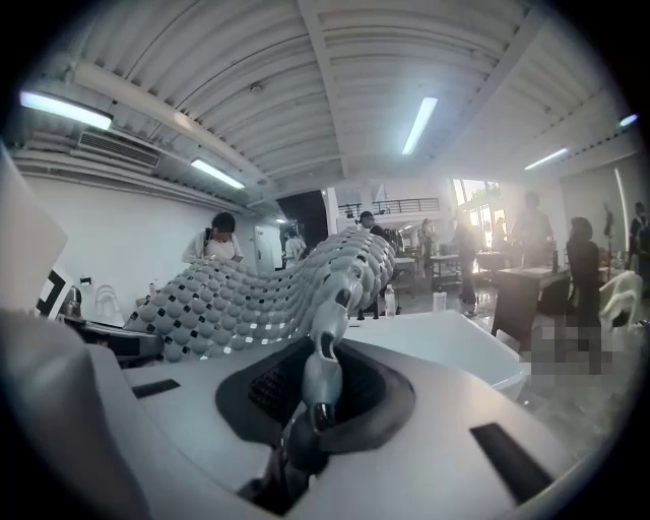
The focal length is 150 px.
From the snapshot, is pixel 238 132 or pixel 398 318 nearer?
pixel 398 318

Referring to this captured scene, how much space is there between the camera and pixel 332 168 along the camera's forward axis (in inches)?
115.24

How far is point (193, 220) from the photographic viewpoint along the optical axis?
102.43 inches

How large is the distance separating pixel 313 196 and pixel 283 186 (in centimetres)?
88.7

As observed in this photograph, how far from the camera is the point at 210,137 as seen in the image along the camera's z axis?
1.406 m

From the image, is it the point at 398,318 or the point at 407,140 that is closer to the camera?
the point at 398,318

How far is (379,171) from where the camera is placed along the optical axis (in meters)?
2.973

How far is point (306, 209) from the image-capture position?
13.347 feet

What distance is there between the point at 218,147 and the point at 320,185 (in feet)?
6.995

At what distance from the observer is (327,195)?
3694 millimetres

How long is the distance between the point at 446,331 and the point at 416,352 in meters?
0.261

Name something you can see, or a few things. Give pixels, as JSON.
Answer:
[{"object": "ribbed ceiling", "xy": [335, 71]}]

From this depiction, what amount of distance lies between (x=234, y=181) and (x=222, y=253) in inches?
69.55

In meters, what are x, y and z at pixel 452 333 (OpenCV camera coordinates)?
(0.680, 0.377, 0.630)

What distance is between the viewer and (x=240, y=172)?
2472 millimetres

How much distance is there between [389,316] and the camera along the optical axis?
3.090ft

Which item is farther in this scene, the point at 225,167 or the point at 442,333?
the point at 225,167

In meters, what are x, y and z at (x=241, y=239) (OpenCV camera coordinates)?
(-2.388, -0.674, 4.086)
